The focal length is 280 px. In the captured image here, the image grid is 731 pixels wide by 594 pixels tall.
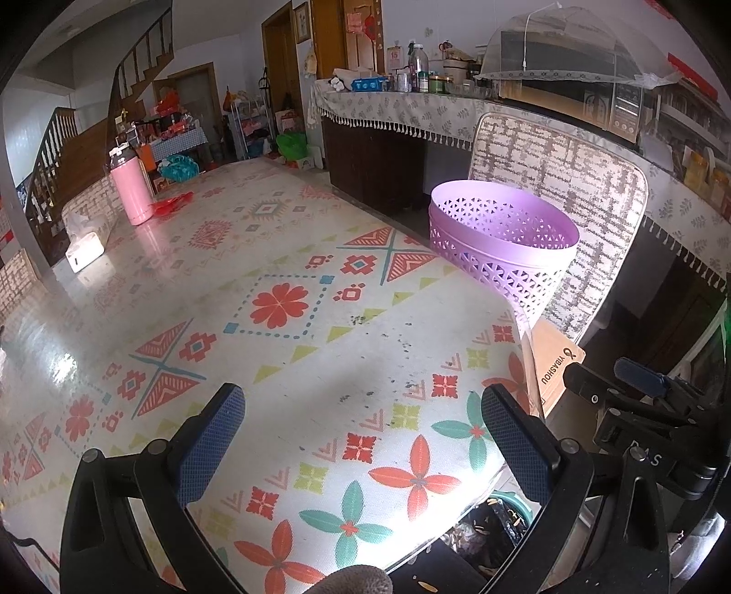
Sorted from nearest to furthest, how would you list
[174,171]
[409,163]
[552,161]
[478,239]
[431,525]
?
[431,525], [478,239], [552,161], [409,163], [174,171]

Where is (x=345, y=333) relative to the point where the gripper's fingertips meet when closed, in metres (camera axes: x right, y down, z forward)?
(-0.014, -0.013, 0.082)

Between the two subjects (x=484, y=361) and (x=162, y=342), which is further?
(x=162, y=342)

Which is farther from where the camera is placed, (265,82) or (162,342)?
(265,82)

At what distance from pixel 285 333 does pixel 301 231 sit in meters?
0.161

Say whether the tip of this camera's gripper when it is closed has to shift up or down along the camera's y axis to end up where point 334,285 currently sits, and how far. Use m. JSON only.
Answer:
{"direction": "up", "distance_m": 0.052}

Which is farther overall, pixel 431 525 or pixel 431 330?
pixel 431 330

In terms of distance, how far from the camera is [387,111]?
1.072m

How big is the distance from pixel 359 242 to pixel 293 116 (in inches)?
145.72

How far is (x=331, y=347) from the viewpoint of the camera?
0.203 m

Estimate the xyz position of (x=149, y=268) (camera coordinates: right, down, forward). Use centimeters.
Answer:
(-30.4, -5.0, 31.0)

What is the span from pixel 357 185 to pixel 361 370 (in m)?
1.634

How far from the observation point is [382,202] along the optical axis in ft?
5.756

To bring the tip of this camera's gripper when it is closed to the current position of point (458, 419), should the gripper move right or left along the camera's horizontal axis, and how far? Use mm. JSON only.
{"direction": "right", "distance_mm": 59}

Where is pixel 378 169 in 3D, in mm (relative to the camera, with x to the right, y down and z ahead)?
(86, -818, 1571)

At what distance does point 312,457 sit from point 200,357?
12.7 centimetres

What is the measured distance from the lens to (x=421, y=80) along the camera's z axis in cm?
91.7

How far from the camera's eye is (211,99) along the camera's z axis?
3272 millimetres

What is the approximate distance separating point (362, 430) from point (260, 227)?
0.975 feet

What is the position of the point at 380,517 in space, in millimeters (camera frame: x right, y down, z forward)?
(9, 114, 118)

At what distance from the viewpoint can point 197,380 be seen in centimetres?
18.5

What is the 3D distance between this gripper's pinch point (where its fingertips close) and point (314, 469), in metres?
0.068

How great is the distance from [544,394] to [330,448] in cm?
41.2

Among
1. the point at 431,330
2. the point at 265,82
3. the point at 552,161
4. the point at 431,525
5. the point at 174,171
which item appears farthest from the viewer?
the point at 265,82

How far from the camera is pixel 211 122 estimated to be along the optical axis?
350.0 centimetres

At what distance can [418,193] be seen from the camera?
1.878 m

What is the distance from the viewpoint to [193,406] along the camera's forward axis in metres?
0.169
